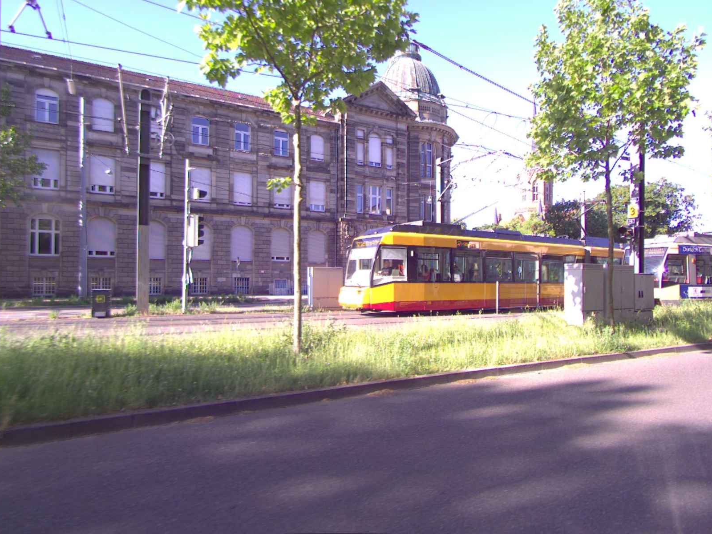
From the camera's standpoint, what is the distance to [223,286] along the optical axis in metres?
35.8

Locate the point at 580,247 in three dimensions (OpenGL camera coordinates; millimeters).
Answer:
(10848, 932, -21691)

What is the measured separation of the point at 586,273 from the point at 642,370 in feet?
18.0

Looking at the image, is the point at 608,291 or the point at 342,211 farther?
the point at 342,211

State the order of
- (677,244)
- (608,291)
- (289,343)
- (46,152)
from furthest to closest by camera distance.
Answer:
(46,152), (677,244), (608,291), (289,343)

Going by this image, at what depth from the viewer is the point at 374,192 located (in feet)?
140

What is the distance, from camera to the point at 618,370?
692cm

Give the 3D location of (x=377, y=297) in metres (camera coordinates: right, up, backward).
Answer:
(0.75, -1.06, -15.61)

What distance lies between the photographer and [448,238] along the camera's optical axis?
17.0m

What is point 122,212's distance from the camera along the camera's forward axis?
106 ft

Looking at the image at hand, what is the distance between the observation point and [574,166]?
11892 millimetres

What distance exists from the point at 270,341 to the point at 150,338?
1.95m

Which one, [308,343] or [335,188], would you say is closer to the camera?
[308,343]

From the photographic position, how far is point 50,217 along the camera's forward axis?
35.6 metres

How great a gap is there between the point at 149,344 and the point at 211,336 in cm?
131

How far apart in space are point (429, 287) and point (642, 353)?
8.46m

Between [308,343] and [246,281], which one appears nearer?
[308,343]

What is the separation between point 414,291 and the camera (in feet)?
52.9

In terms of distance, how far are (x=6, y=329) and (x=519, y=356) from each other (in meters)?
7.52

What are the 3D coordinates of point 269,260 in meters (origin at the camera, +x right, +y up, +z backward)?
(-7.59, 0.55, -38.20)

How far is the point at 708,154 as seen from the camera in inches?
661

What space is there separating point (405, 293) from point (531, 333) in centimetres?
762

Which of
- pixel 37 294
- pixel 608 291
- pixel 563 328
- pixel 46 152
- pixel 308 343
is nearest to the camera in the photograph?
pixel 308 343
